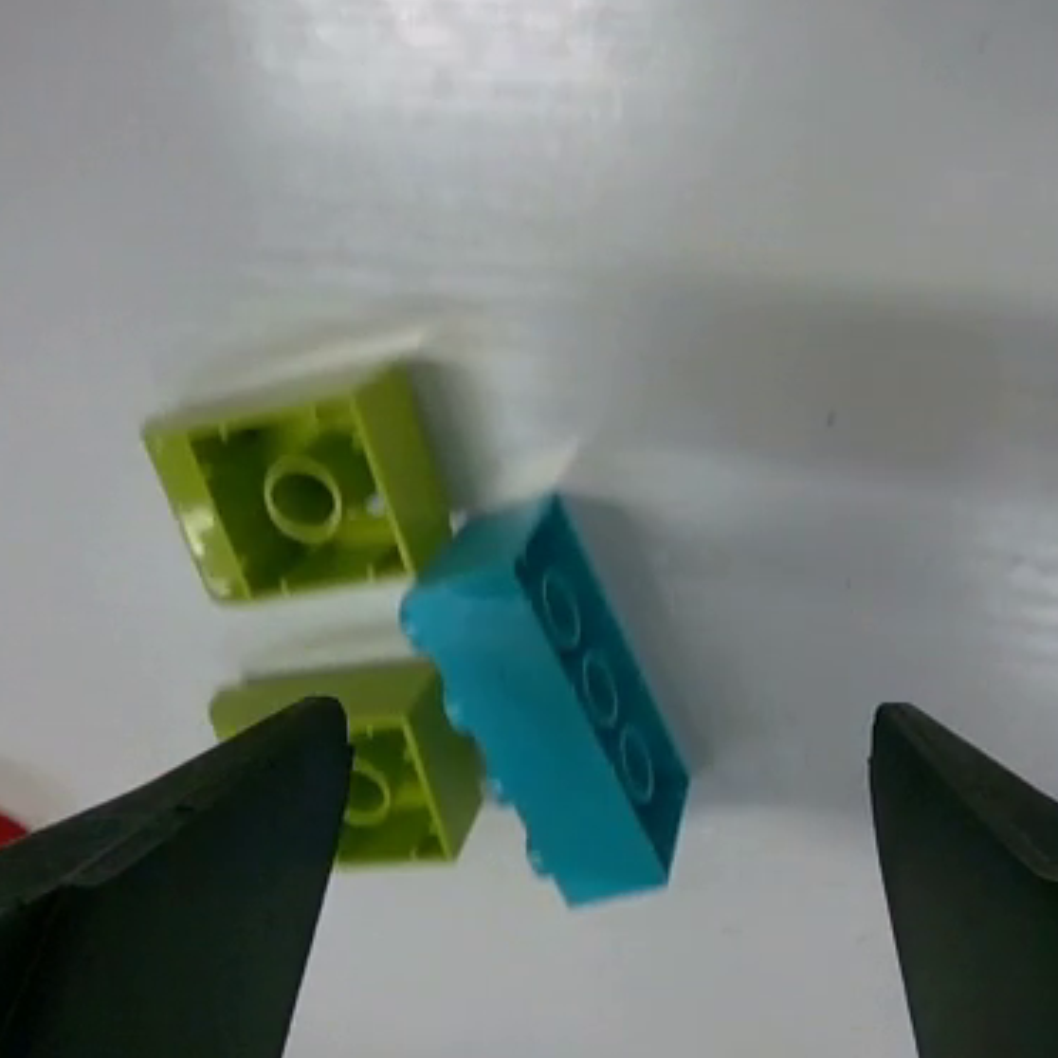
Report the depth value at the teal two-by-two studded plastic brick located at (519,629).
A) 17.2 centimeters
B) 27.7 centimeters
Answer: A) 17.2 centimeters
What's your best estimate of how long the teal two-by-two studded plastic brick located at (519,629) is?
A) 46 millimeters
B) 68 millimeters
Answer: B) 68 millimeters
